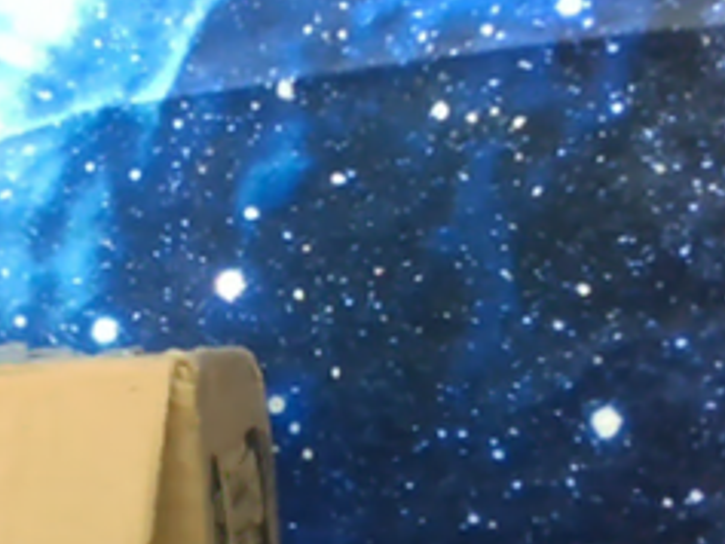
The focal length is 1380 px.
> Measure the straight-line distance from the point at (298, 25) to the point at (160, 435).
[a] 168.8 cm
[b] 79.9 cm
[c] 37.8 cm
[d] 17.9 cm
[d]
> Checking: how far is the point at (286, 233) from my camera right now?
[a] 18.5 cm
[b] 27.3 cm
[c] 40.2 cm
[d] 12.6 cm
[c]
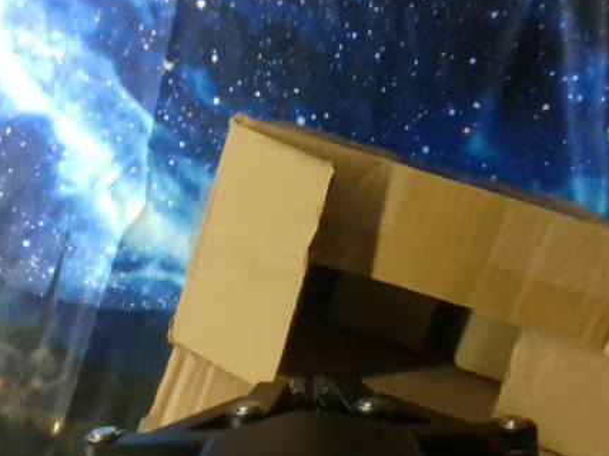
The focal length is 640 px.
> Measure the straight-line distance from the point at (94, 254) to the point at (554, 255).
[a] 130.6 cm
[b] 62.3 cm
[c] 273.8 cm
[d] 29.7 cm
[d]
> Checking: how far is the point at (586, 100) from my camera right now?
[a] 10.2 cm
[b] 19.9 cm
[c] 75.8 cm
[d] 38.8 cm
[d]
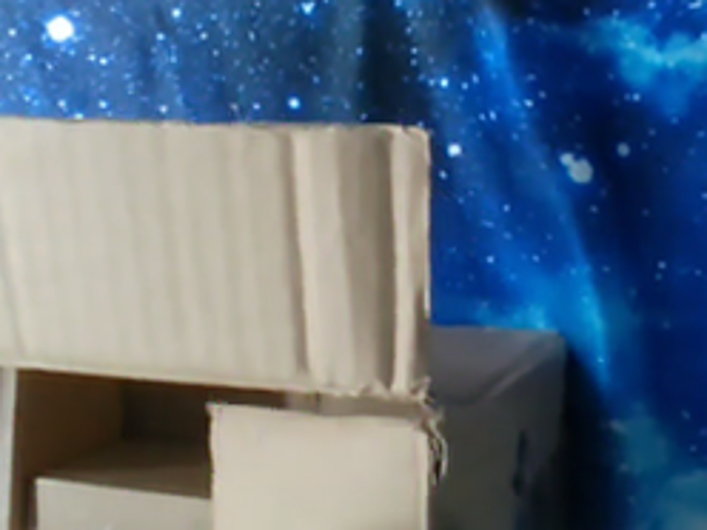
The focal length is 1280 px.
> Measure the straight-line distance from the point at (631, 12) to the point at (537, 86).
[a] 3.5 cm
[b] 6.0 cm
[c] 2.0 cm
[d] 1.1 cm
[a]
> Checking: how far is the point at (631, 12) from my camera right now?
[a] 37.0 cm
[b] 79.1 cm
[a]
